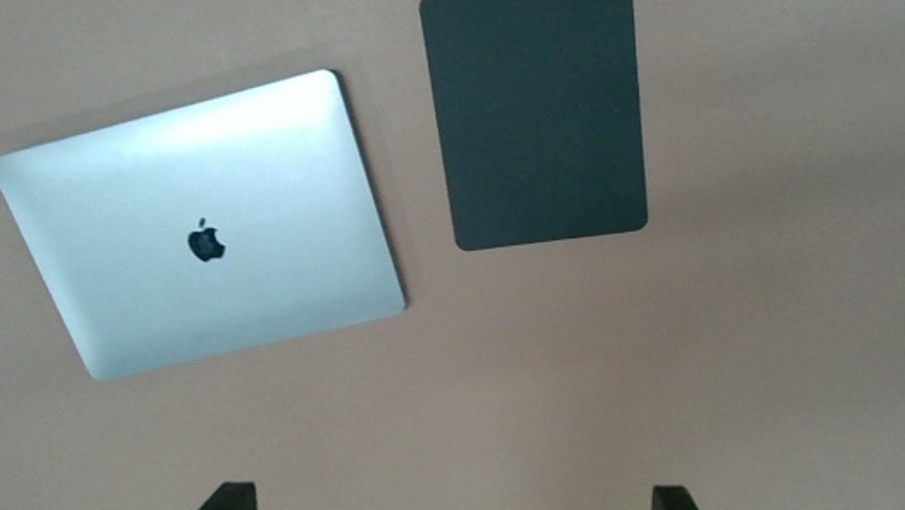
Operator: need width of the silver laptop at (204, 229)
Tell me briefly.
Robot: 21.2 cm
